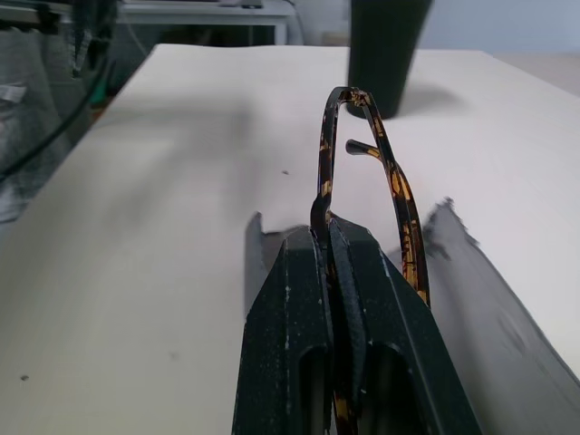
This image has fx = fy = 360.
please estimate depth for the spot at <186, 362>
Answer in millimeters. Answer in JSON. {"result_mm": 153}
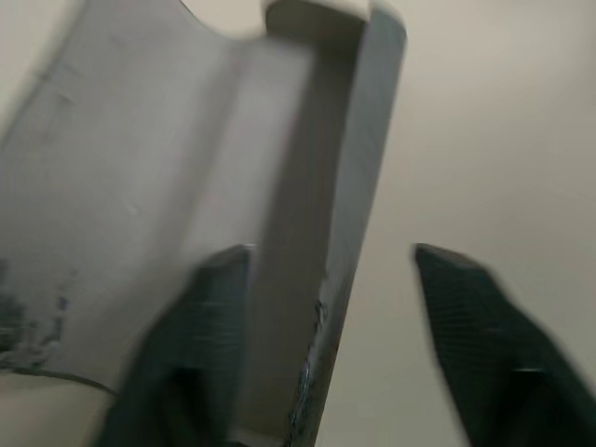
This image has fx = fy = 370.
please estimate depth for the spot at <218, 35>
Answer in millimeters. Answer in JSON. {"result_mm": 161}
